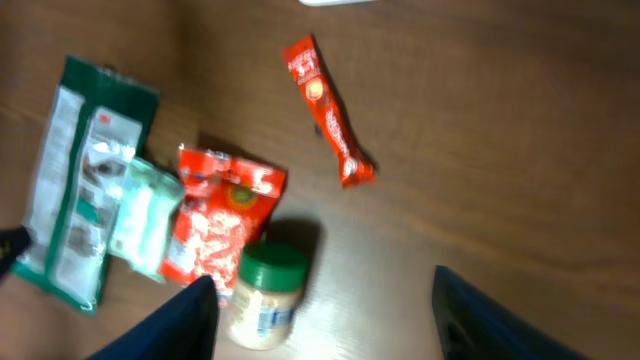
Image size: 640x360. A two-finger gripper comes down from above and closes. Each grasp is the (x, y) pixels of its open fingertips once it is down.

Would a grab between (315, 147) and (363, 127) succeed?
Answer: Yes

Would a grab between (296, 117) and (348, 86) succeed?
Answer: Yes

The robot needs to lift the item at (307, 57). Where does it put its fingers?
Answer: [[297, 128], [357, 92]]

